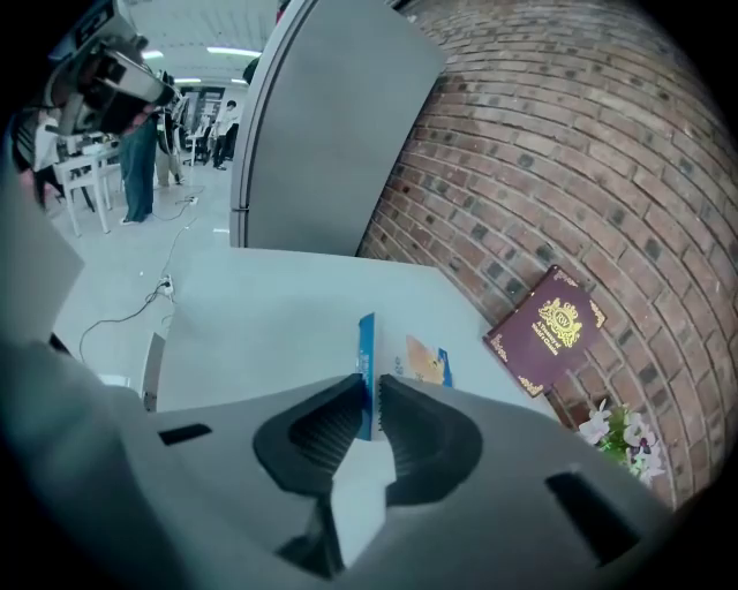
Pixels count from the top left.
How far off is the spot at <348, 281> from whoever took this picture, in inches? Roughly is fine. around 12 in
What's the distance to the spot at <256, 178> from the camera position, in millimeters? around 427 mm
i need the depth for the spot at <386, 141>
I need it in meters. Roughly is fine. around 0.51 m
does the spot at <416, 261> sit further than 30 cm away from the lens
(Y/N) Y
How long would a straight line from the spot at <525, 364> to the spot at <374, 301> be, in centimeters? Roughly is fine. around 31 cm
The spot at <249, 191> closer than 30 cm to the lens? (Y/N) N
